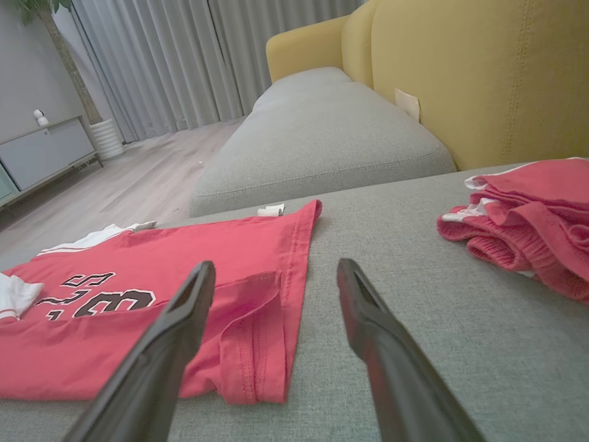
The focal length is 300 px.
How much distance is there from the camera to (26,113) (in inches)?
97.53

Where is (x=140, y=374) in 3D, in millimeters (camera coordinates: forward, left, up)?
(61, 33, -33)

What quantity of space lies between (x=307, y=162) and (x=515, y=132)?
0.342 m

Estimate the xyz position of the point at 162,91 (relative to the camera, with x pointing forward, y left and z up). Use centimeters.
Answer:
(358.6, 156.1, 153.3)

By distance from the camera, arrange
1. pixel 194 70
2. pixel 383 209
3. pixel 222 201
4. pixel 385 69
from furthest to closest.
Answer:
pixel 194 70 > pixel 385 69 > pixel 222 201 > pixel 383 209

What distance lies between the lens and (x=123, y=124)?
376.5 cm

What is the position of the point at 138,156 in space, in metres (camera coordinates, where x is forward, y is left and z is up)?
(2.963, 1.560, 0.649)

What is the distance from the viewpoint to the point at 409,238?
27.6 centimetres

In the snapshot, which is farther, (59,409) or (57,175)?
(57,175)

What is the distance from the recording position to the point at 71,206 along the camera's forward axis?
1.959 metres

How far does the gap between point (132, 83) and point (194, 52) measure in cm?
84.6

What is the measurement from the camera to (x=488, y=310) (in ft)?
0.643

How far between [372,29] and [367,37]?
0.121 m

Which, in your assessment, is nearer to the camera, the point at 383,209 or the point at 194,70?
the point at 383,209

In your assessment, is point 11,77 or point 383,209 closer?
point 383,209

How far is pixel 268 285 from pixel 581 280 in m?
0.189

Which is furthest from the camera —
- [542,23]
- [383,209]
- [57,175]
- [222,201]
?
[57,175]

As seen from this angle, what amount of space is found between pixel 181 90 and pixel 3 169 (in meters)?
2.159

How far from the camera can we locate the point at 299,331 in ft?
0.666

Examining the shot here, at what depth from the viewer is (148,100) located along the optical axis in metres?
3.633

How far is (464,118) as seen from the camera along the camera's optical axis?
1.946 feet

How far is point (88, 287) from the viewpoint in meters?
0.299

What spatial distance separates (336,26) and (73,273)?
2741 mm
